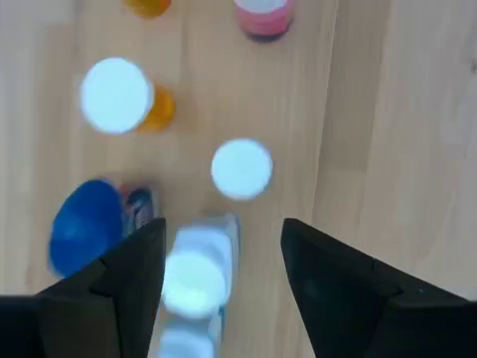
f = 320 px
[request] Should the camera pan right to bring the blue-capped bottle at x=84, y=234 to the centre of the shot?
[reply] no
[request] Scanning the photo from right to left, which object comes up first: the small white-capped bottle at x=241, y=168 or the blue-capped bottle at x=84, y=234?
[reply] the small white-capped bottle
